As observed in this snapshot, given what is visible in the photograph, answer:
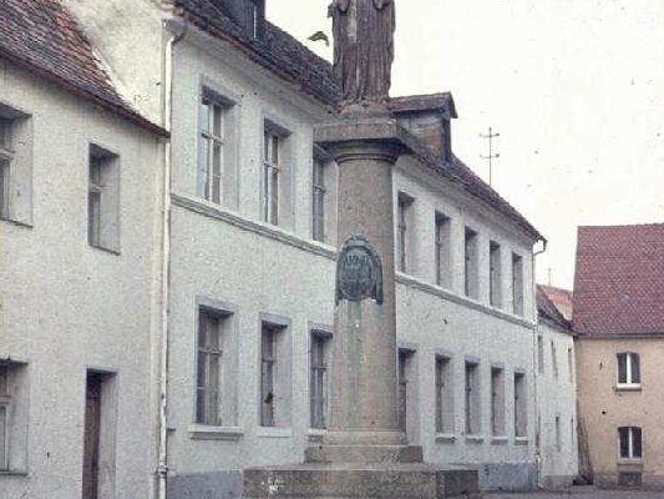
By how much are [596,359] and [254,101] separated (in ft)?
91.5

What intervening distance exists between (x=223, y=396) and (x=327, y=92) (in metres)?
6.96

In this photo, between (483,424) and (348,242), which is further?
(483,424)

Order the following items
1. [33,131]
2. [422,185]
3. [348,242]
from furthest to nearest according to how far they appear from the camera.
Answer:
[422,185]
[33,131]
[348,242]

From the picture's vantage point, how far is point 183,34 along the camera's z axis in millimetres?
17217

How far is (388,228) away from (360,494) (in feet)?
6.43

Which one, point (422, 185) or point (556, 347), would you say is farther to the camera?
point (556, 347)

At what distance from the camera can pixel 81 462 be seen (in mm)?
15163

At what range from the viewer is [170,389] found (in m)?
16.9

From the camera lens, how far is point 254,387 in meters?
19.2

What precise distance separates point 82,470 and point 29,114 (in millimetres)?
4353

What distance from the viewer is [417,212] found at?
27.6 meters

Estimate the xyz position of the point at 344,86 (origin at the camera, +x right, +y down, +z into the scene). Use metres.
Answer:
(0.09, -1.21, 9.41)

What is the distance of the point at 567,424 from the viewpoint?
42051 mm

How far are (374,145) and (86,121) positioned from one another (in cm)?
744

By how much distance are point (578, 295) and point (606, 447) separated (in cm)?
559

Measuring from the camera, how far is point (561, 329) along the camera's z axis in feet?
140

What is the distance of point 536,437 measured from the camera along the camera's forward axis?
35829mm

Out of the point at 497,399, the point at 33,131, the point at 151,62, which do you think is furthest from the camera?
the point at 497,399

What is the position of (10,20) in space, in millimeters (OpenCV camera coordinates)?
(-3965, -2820, 15620)

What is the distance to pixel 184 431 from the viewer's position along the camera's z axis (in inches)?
675

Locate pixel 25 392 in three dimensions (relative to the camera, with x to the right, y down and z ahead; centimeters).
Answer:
(-342, 159, 1415)

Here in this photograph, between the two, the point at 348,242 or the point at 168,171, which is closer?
the point at 348,242
